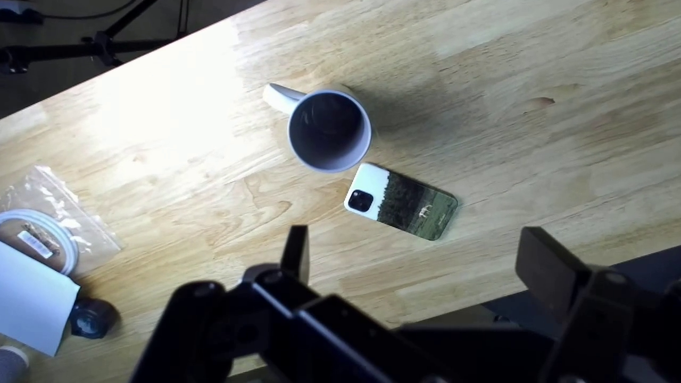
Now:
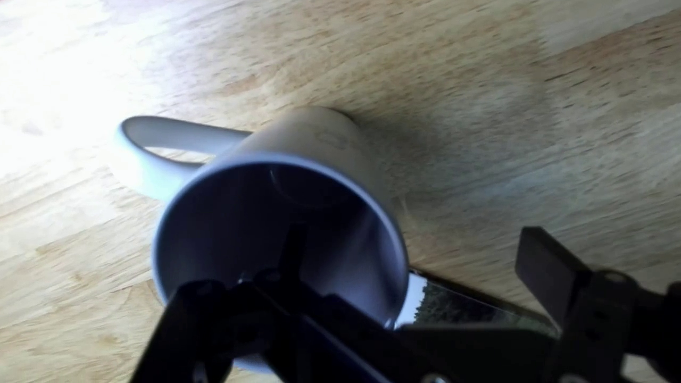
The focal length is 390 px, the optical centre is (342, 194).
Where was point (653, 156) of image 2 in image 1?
[493, 106]
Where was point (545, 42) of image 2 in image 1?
[437, 53]
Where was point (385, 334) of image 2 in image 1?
on the gripper
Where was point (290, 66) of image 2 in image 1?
[322, 64]
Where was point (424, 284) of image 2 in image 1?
[388, 174]
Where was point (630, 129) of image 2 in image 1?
[480, 93]
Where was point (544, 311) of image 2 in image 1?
[450, 191]
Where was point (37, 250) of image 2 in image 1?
[188, 160]
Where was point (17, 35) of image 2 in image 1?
[196, 51]
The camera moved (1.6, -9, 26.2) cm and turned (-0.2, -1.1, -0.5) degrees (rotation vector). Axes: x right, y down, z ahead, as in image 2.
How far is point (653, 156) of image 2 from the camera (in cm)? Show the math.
In image 1: (493, 106)
Lens distortion: small
With the camera's turn undone = (493, 106) rotated by (0.2, 1.1, 0.5) degrees = (503, 105)
Parallax in x = 503 - 653 = -150 px
Pixels from centre = 503 - 342 = 161 px
Depth = (focal length × move right - pixels from centre × move ahead) / parallax = (390 × 1.6 - 161 × 26.2) / (-150) = (624 - 4218.2) / (-150) = -3594.2 / (-150) = 24.0 cm
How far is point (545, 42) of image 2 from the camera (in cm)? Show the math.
In image 1: (437, 53)
Lens distortion: small
With the camera's turn undone = (437, 53) rotated by (0.2, 1.1, 0.5) degrees = (446, 52)
Parallax in x = 446 - 545 = -99 px
Pixels from centre = 446 - 342 = 104 px
Depth = (focal length × move right - pixels from centre × move ahead) / parallax = (390 × 1.6 - 104 × 26.2) / (-99) = (624 - 2724.8) / (-99) = -2100.8 / (-99) = 21.2 cm
